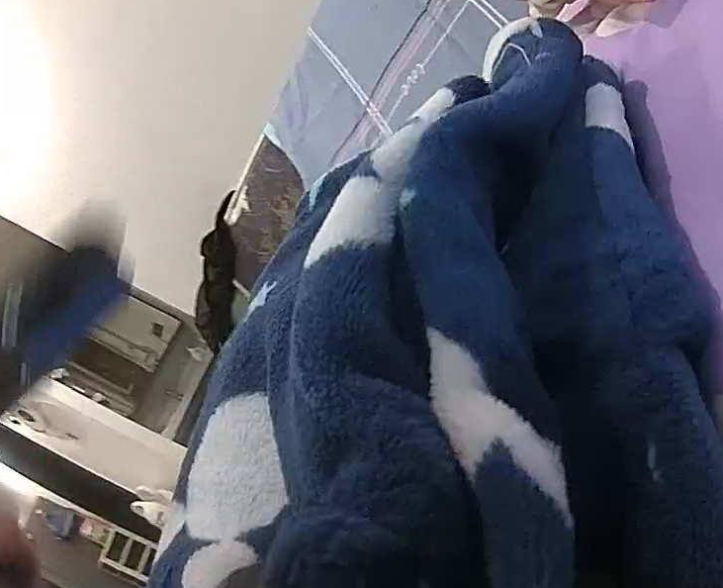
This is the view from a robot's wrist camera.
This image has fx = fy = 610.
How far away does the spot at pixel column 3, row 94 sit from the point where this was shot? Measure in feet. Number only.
5.8
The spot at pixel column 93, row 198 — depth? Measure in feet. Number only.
6.6
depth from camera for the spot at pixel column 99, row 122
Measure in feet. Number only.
5.8
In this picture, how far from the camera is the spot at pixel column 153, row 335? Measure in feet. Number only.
14.3
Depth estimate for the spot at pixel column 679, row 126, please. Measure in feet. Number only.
0.6
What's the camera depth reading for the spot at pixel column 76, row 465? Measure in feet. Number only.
11.7
